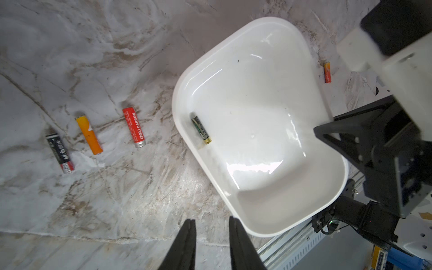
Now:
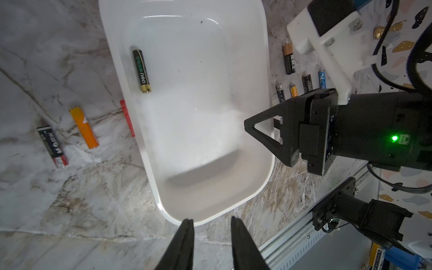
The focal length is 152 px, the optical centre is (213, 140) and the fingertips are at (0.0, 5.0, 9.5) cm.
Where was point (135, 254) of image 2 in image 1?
[137, 255]
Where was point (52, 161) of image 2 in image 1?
[60, 167]
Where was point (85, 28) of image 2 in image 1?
[91, 43]
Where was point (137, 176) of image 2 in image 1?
[139, 180]
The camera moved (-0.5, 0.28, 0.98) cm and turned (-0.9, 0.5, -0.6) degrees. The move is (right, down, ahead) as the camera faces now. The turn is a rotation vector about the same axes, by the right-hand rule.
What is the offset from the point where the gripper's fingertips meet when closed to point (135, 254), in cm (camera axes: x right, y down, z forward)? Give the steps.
Same point in image 1: (137, 255)
Lens distortion: small
With the camera's turn undone = (137, 255) rotated by (0.9, -0.5, 0.6) degrees = (135, 251)
Disparity in y = 251 - 254 = -3 px, too small to triangulate
Estimated depth ~ 21.8 cm
Right of the camera ~ -11.2 cm
Down from the camera ~ 15.3 cm
From the fingertips = (right, down, depth) - fingertips = (-11.2, 15.3, 21.8) - (0.0, 5.0, 9.5) = (-11.2, 10.3, 12.3) cm
Would the fingertips close on that exact spot? no
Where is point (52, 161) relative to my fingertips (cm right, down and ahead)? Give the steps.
Same point in image 1: (60, 167)
Lens distortion: small
With the camera's turn undone = (60, 167) rotated by (0.9, -0.5, 0.6) degrees = (57, 163)
Disparity in x = 57 - 52 = 5 px, too small to triangulate
Estimated depth ~ 16.4 cm
Right of the camera ~ -17.4 cm
Down from the camera ~ 2.1 cm
From the fingertips = (right, down, depth) - fingertips = (-17.4, 2.1, 16.4) - (0.0, 5.0, 9.5) = (-17.4, -2.9, 6.9) cm
Would the fingertips close on that exact spot? no
